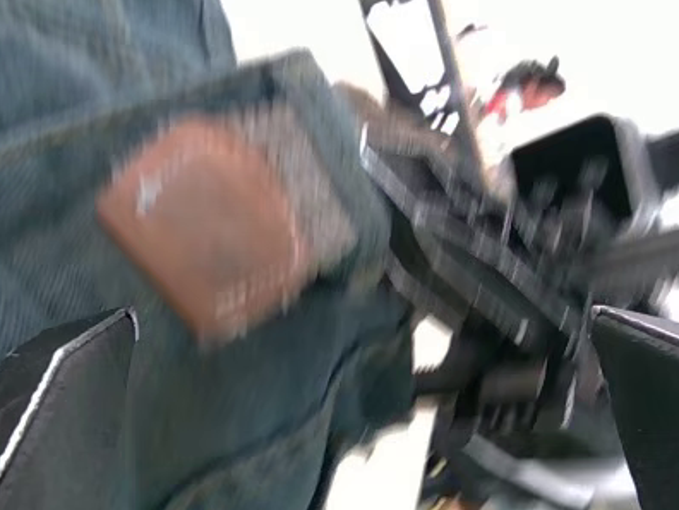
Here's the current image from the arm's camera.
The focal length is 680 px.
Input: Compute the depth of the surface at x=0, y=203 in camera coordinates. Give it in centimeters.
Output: Somewhere near 10.6cm.
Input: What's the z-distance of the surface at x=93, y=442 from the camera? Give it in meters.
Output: Roughly 0.079m from the viewpoint.
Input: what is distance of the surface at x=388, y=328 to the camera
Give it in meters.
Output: Its depth is about 0.173m.
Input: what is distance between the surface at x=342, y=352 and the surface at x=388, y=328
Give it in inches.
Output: The distance is about 0.5in.
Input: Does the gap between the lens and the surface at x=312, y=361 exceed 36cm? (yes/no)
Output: No
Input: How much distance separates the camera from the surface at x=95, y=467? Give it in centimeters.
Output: I'd say 8.0cm.
